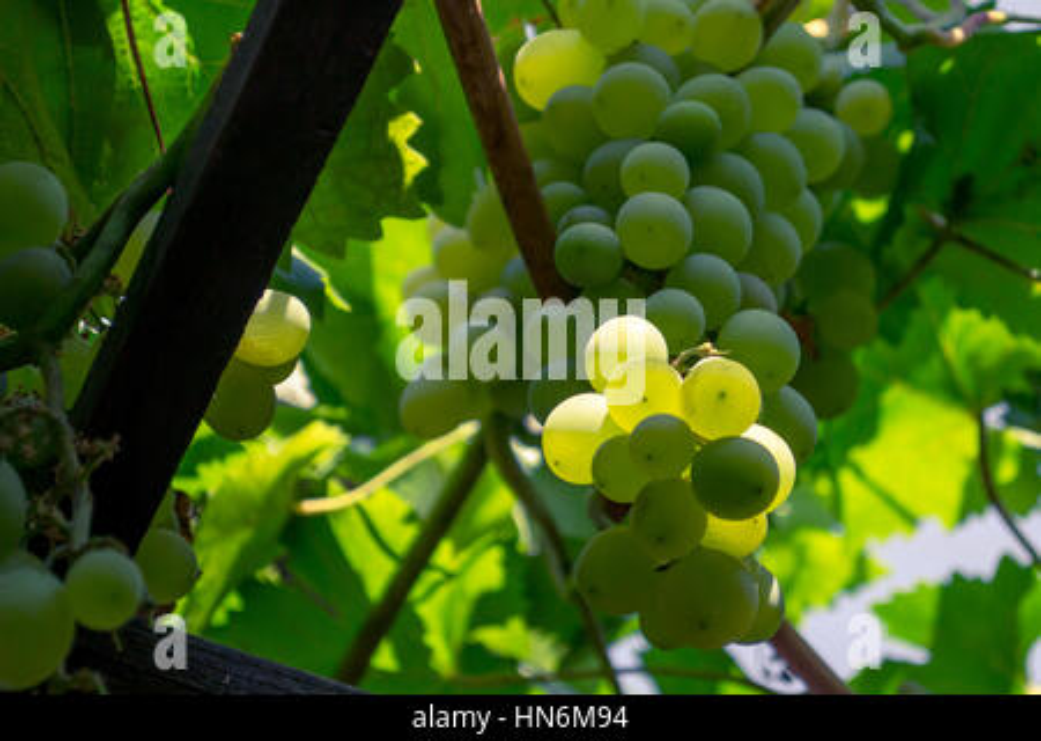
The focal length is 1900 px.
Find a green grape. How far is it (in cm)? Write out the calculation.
Location: (706, 598)
Edge pixels: (658, 589), (757, 607)
Apparent size = sqrt((757 - 658)**2 + (607 - 589)**2) = 101 px
Actual size ~ 1.7 cm
Depth = focal length * actual size / apparent size = 1900 * 1.7 / 101 = 32.0 cm
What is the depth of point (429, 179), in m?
0.430
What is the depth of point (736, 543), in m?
0.324
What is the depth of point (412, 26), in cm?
42.5
